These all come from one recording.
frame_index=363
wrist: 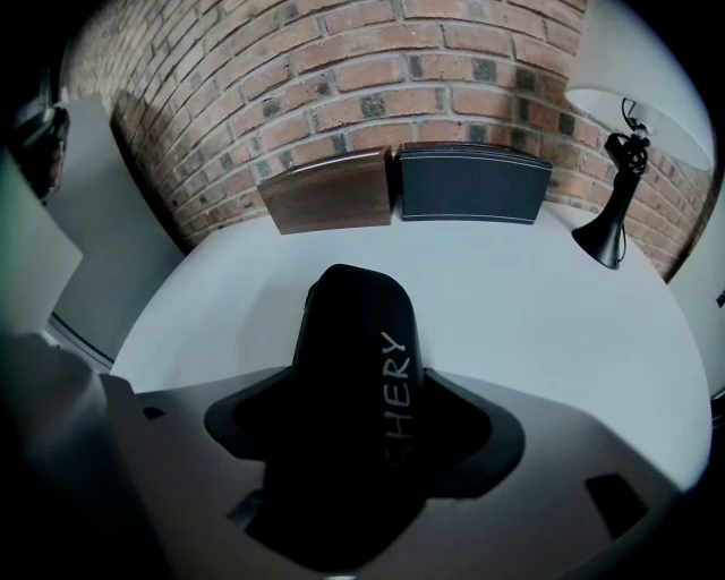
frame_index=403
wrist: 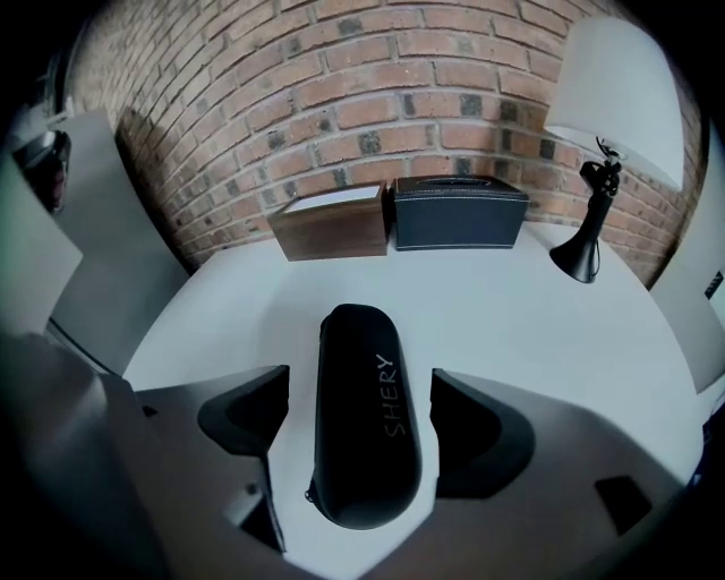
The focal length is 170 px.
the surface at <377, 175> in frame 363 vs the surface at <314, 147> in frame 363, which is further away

The surface at <314, 147> in frame 363.

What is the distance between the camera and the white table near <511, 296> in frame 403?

0.181 m.

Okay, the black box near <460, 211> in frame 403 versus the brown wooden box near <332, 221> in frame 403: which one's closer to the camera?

The black box.

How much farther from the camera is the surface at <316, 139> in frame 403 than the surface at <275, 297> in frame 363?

0.074 m.

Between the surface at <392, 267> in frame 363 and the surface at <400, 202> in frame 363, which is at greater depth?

The surface at <400, 202> in frame 363.

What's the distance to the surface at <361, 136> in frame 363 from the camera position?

0.254 m.

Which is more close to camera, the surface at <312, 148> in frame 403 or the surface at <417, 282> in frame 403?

The surface at <417, 282> in frame 403.

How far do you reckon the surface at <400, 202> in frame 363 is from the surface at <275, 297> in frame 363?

0.252 m.

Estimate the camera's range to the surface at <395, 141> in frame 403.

0.259 m.

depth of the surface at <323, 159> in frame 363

0.293 m.

